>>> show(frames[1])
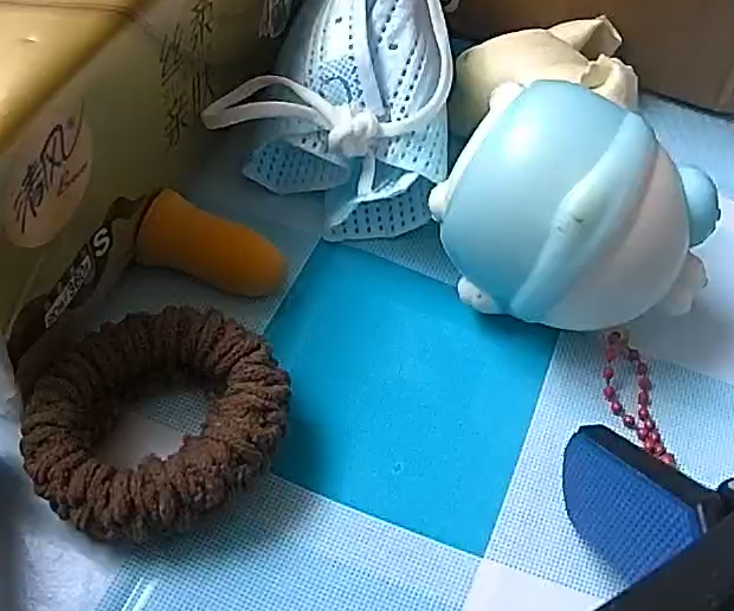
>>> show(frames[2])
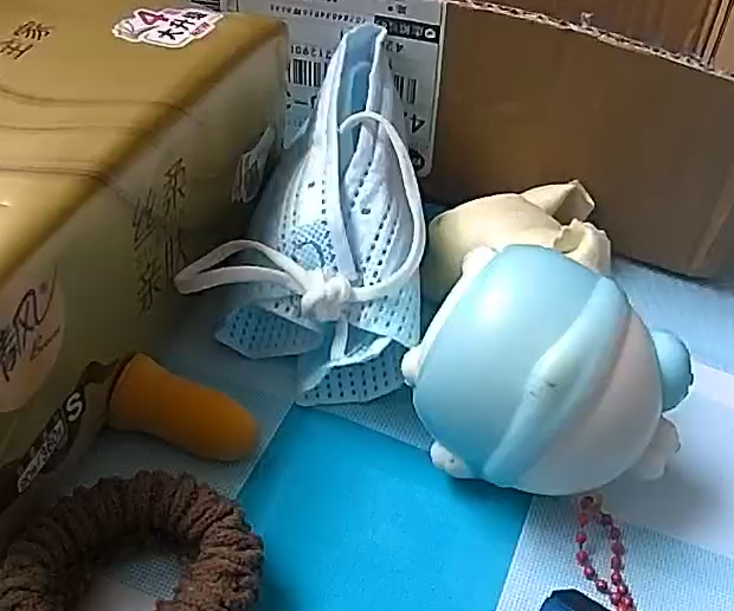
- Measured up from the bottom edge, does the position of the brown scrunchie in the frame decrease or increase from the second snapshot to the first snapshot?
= increase
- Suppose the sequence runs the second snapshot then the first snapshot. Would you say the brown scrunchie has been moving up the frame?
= yes
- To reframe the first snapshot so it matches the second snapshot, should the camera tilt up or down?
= up
